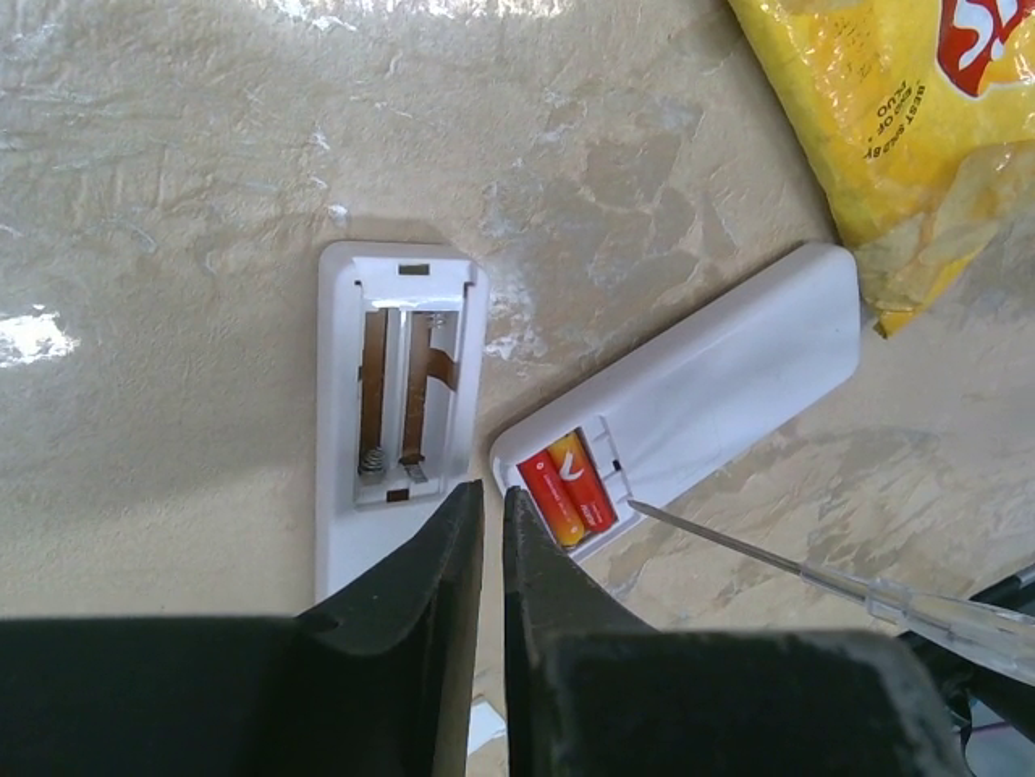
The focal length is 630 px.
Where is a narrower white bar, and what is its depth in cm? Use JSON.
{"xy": [340, 405], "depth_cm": 14.1}
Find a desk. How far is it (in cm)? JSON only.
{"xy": [194, 162], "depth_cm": 12.6}
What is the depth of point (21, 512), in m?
0.14
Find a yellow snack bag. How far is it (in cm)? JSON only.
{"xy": [874, 130], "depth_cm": 17.4}
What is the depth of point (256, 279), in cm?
14.0
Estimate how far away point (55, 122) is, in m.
0.11
